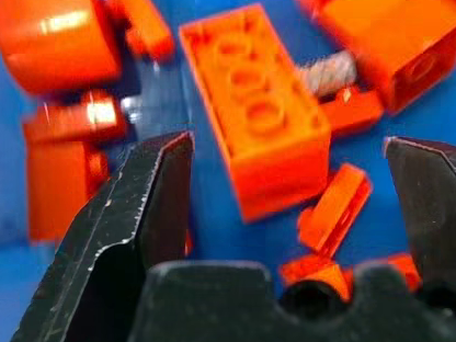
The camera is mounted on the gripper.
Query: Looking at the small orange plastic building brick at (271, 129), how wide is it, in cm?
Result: 2.9
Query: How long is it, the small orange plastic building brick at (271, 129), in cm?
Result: 6.7
